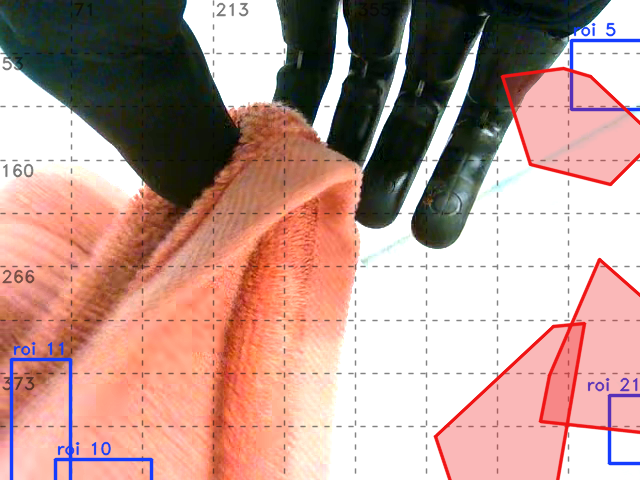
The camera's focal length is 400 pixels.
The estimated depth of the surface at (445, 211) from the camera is one hundred seventeen millimetres.
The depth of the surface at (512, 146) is seven hundred thirty-three millimetres.
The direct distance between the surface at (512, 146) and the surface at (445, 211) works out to seven hundred seventeen millimetres.
